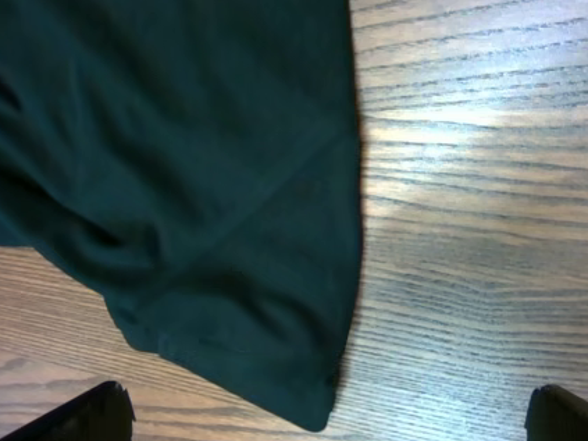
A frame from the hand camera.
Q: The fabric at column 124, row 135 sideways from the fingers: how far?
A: Best guess: 10.8 centimetres to the left.
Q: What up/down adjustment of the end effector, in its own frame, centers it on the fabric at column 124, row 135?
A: Move the gripper 2.5 centimetres up.
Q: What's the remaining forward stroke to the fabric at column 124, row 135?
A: Looks like 16.4 centimetres.
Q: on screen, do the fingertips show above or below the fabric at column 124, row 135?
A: In the picture, the fingertips are below the fabric at column 124, row 135.
